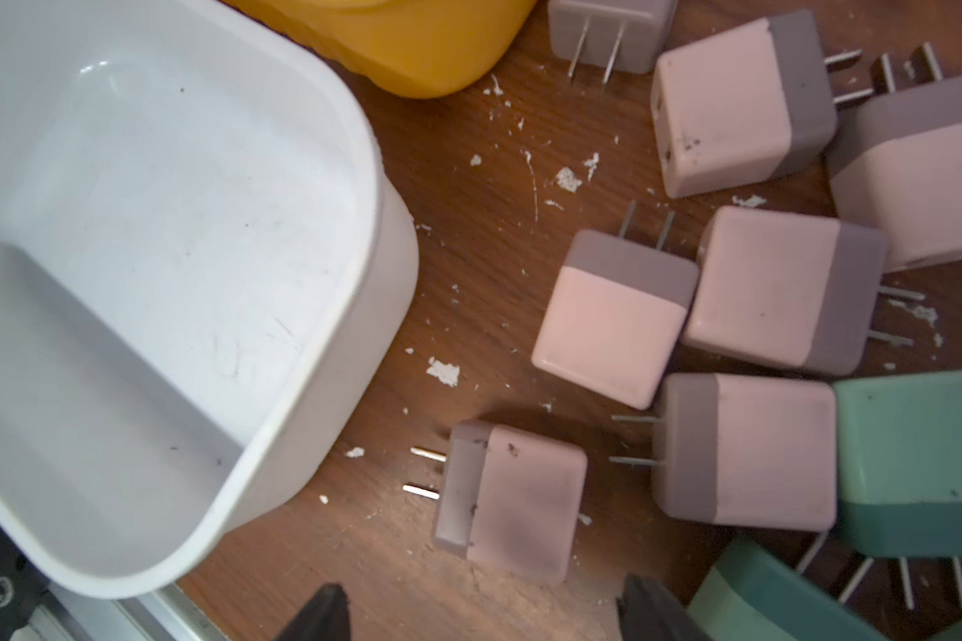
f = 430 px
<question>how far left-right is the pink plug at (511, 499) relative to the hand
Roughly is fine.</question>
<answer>13 mm to the right.</answer>
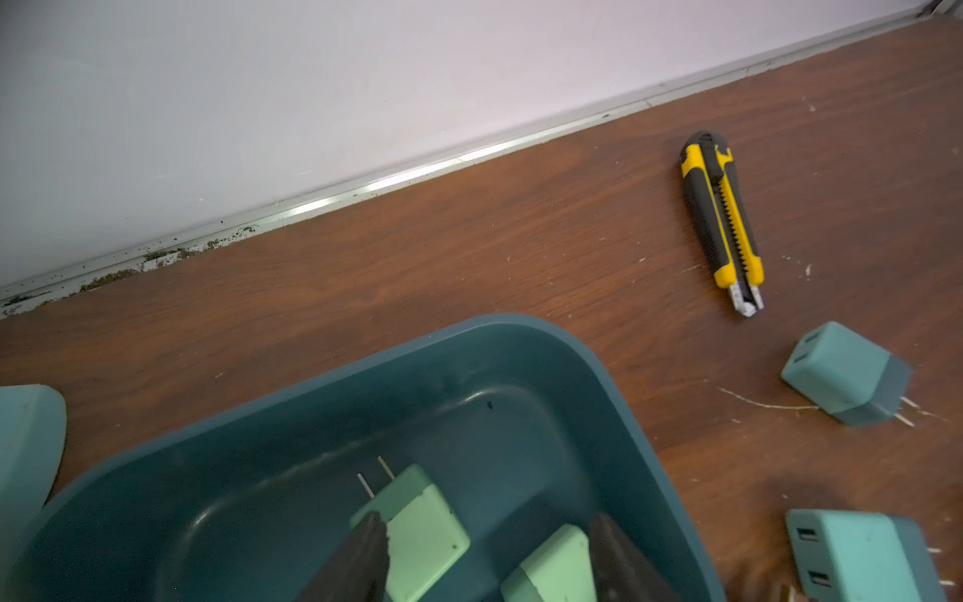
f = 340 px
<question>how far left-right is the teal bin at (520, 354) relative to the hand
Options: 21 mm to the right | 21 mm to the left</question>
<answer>21 mm to the right</answer>
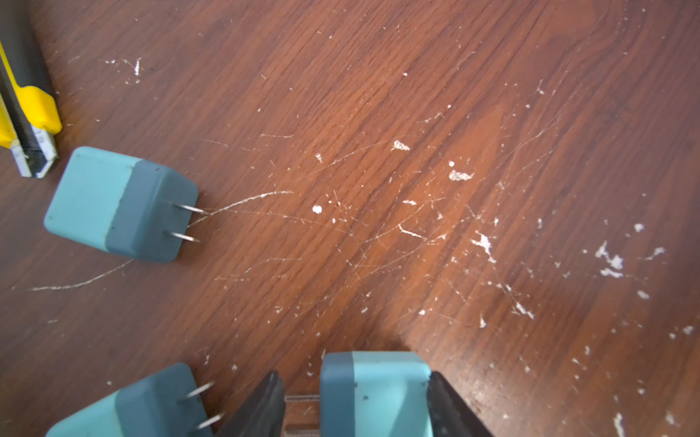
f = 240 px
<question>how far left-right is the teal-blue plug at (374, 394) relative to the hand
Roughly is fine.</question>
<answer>9 mm to the right.</answer>
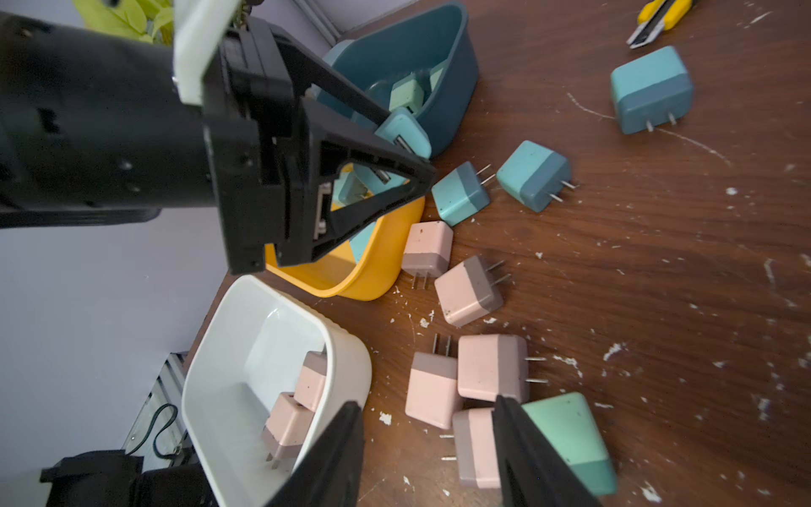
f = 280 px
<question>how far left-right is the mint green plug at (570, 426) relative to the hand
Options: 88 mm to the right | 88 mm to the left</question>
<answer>88 mm to the right</answer>
